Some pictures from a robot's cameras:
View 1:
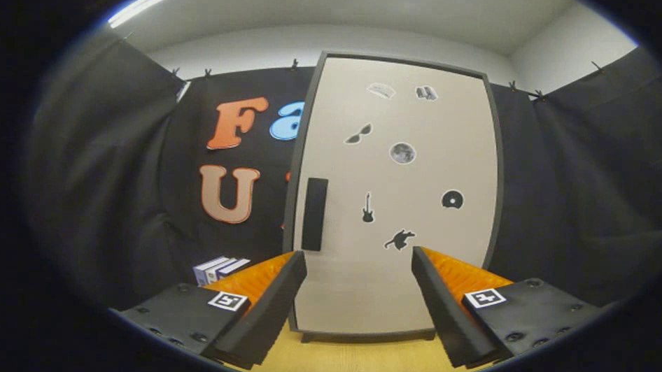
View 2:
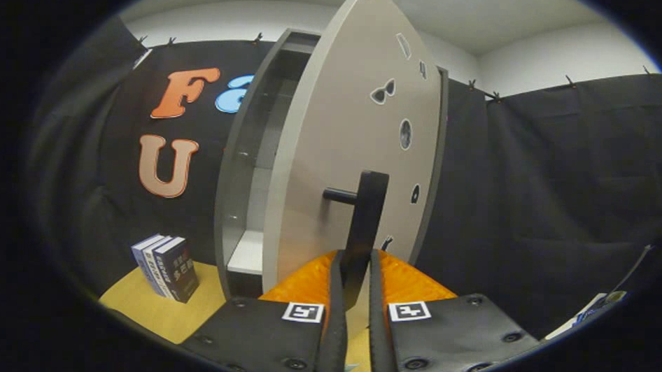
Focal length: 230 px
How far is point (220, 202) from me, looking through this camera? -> Approx. 357 mm.
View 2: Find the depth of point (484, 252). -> Approx. 1078 mm.
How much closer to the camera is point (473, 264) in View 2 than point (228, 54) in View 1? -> 554 mm.
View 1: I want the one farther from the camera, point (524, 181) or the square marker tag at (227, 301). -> Point (524, 181).
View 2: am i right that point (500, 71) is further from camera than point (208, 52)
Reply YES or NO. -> YES.
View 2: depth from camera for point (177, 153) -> Approx. 841 mm.
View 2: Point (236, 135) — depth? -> Approx. 351 mm.
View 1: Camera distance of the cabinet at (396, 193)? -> Approx. 403 mm.
